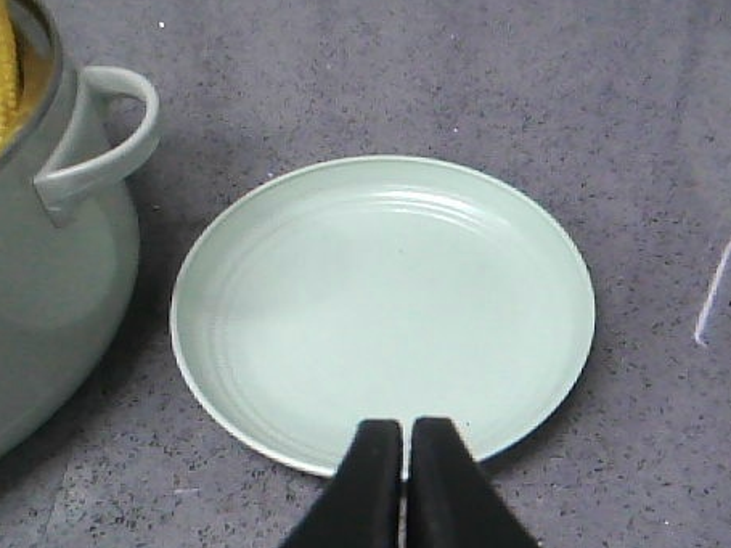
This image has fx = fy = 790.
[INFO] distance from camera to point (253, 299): 39.8 cm
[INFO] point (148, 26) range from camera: 59.9 cm
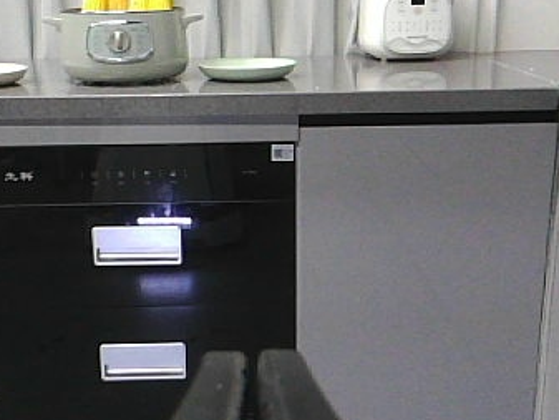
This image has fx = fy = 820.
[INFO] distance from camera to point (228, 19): 202.5 cm
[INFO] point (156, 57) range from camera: 150.6 cm
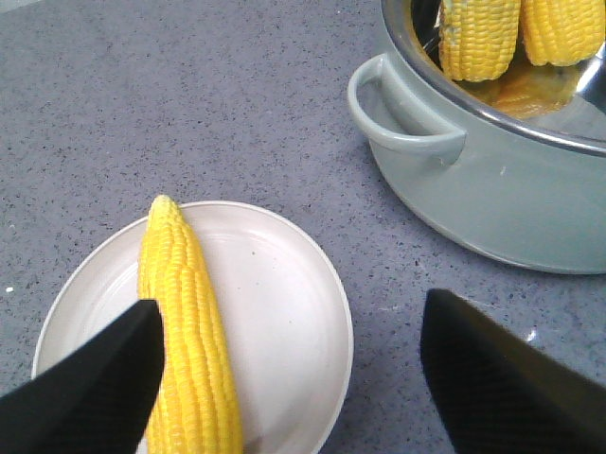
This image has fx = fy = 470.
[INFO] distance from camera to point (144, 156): 40.3 cm
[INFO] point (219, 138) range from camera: 40.7 cm
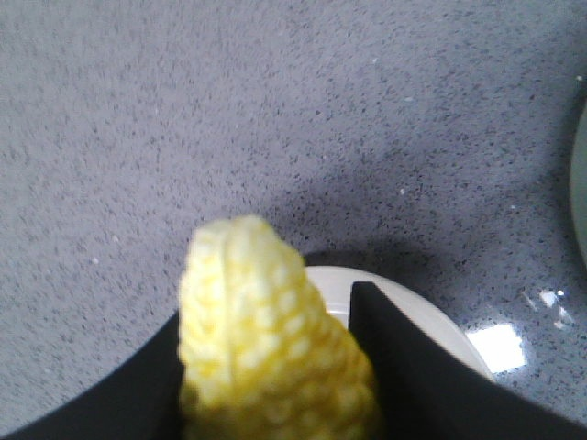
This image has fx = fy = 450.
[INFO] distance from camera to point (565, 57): 28.5 cm
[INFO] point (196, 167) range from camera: 32.7 cm
